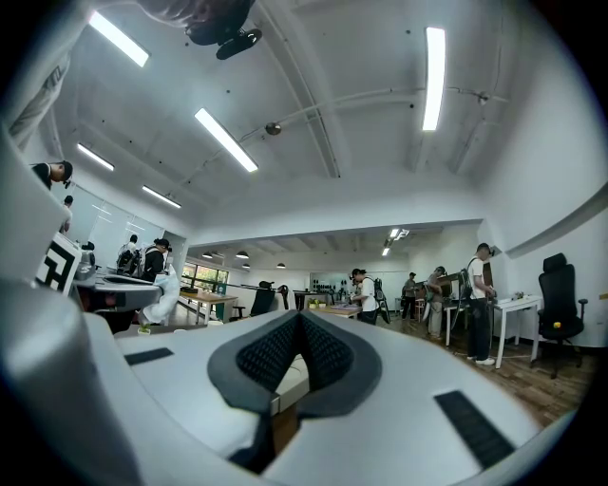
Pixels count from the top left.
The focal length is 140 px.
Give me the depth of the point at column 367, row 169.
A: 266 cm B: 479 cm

A

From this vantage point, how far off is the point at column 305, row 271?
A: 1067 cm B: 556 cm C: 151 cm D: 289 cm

B

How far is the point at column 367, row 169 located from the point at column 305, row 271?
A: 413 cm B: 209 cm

A

